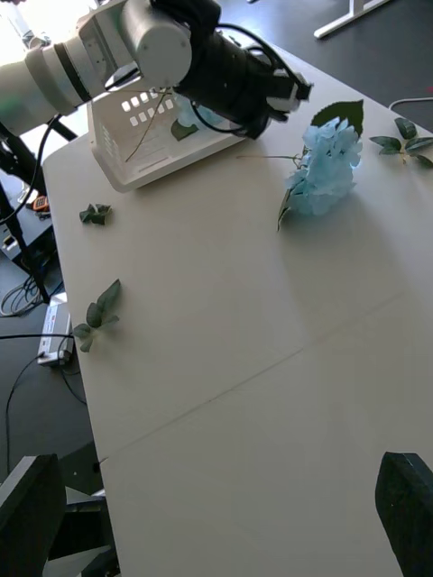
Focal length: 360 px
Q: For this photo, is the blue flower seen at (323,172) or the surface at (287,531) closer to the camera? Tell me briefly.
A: Should be the surface at (287,531).
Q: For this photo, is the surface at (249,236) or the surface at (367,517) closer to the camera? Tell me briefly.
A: Should be the surface at (367,517).
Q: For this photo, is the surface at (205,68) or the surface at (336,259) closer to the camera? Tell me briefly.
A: Should be the surface at (205,68).
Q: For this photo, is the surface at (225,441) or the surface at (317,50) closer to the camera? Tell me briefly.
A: Should be the surface at (225,441).
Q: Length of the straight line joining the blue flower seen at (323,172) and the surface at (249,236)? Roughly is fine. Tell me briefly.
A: approx 16 cm
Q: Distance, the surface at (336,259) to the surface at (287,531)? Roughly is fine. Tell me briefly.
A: I'd say 37 cm.
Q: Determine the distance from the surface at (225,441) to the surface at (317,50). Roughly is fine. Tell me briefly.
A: Approximately 270 cm.
